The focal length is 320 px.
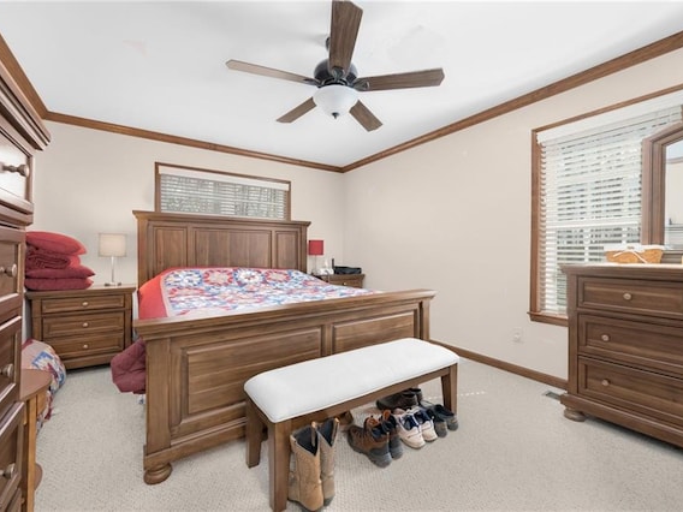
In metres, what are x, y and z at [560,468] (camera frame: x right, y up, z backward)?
(1.15, -1.12, -1.70)

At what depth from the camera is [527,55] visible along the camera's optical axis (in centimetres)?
235

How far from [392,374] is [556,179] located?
2368 mm

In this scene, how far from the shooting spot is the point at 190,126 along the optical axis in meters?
3.58

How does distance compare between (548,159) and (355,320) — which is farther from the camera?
(548,159)

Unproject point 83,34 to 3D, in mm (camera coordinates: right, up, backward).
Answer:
(-1693, 1454, -2042)

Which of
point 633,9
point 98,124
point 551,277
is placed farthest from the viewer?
point 98,124

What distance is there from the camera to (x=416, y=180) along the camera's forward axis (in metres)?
4.06

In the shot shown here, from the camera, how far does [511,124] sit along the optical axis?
10.0 feet

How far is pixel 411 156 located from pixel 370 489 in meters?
3.62

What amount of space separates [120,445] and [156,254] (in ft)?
7.71

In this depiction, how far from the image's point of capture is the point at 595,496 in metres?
1.50

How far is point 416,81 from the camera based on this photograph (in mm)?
2112

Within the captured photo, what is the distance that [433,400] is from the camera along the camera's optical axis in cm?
243

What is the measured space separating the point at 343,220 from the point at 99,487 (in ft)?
14.4

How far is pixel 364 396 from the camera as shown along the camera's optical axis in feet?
5.30

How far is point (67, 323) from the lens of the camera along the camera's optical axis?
2833mm

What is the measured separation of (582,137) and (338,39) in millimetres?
2233

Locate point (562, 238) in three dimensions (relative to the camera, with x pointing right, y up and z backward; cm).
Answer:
(192, 15, -282)

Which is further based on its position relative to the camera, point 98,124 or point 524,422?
point 98,124

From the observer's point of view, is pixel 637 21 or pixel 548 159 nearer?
pixel 637 21

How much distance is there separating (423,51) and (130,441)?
3169mm

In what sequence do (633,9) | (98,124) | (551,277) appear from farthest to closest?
(98,124), (551,277), (633,9)
